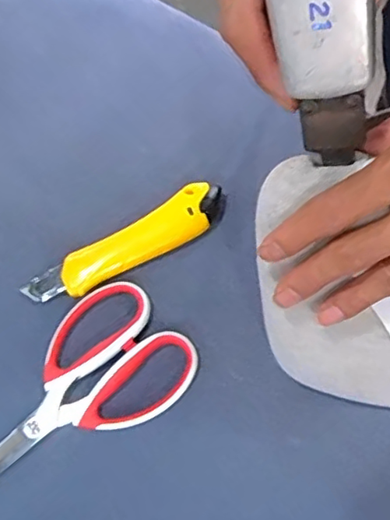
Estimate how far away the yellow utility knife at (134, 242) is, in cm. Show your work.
Edges: (33, 302), (222, 190)
Real size across the view ≈ 16.8 cm
Size in pixels = √((222 − 33)² + (302 − 190)²) = 220 px
Focal length ≈ 580 px
Distance from the camera = focal length × real size ÷ size in pixels = 580 × 16.8 ÷ 220 = 44.3 cm
